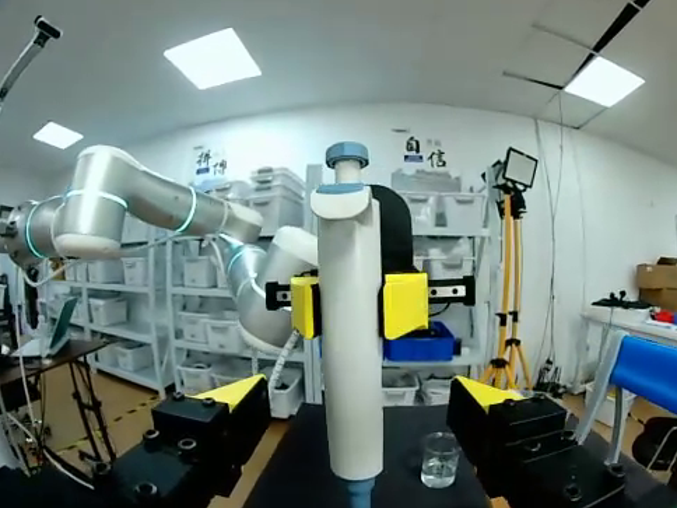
- how far away is the spot at pixel 410,63 from the camera in this shot
Measure in metres. Return JSON.
- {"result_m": 1.84}
- is the spot at pixel 287,469 behind the spot at pixel 583,137 depth-wise
Return JSON.
- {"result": false}
- Estimate how far the spot at pixel 595,171 lies from the spot at pixel 410,63 in the physical scene. Measure in metres. Return JSON.
- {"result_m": 2.18}
- The spot at pixel 111,307 — depth (metres)? Return JSON.
- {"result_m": 2.27}
- Is the spot at pixel 344,126 more distant from the camera than 1.5m? Return JSON.
- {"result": true}
- How far is the spot at pixel 232,129 located from the spot at pixel 344,126 (metres)? Return JSON.
- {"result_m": 1.12}
